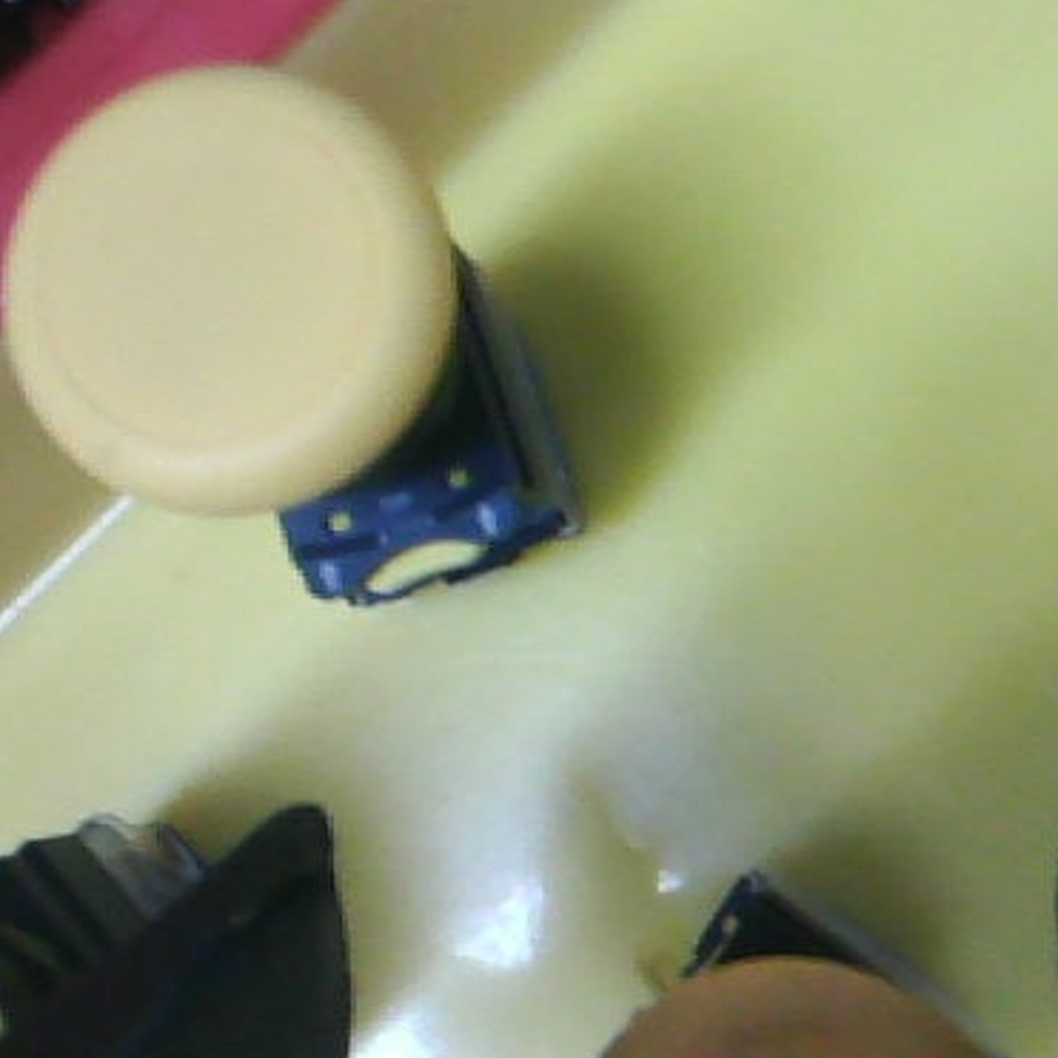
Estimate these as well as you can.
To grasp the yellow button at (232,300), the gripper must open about 38 millimeters.
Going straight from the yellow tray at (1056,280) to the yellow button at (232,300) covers 114 millimeters.
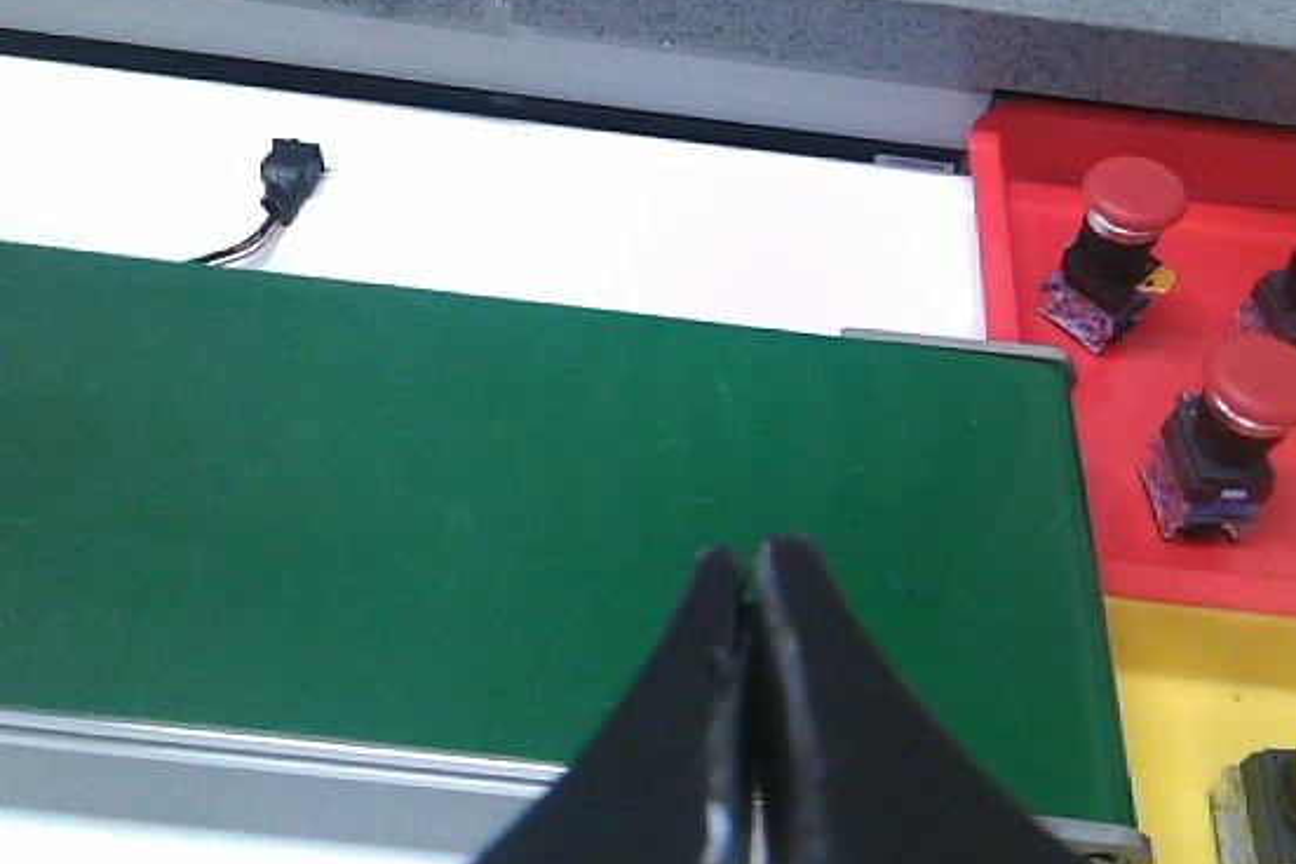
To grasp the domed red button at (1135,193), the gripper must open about 36 millimeters.
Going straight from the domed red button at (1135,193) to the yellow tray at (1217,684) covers 173 millimeters.
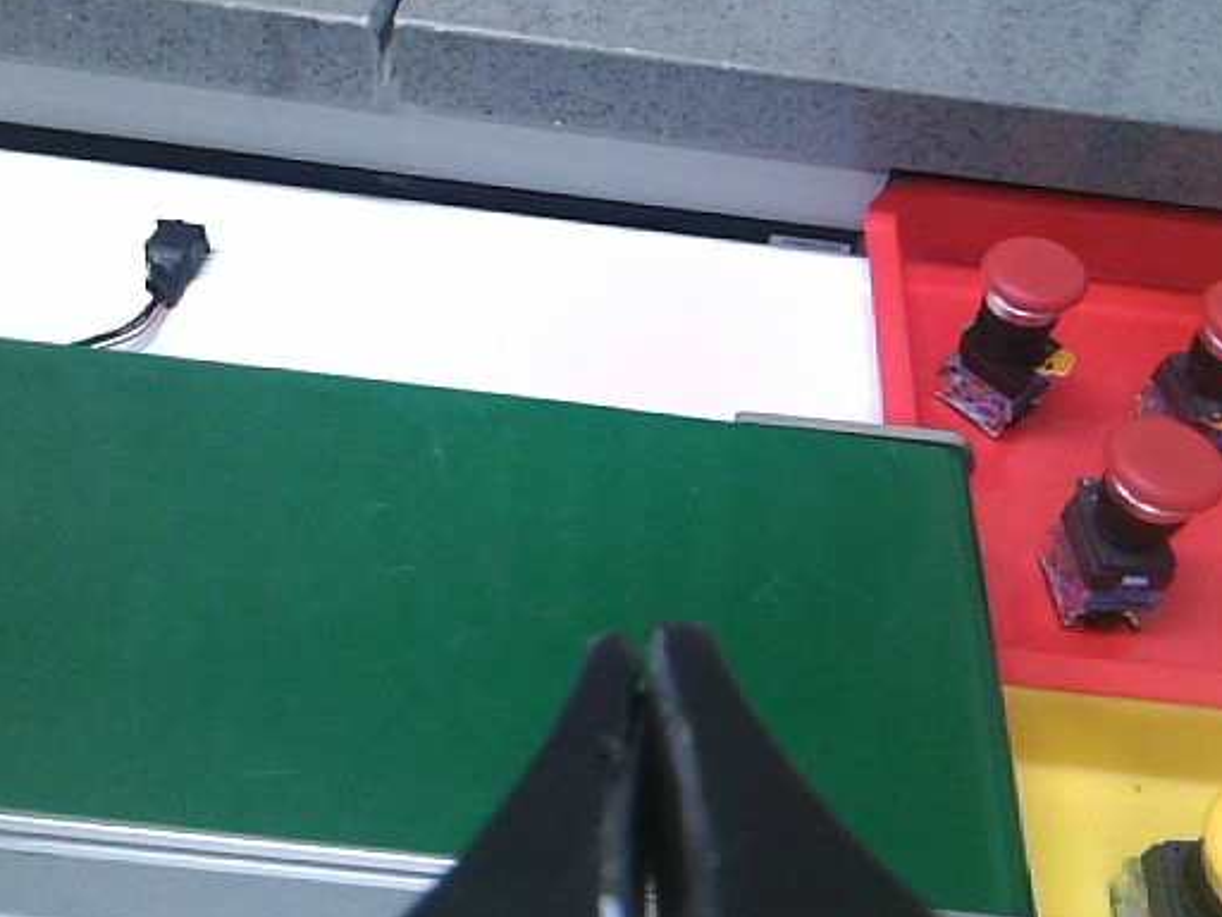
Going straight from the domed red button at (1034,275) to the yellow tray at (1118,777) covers 173 millimeters.
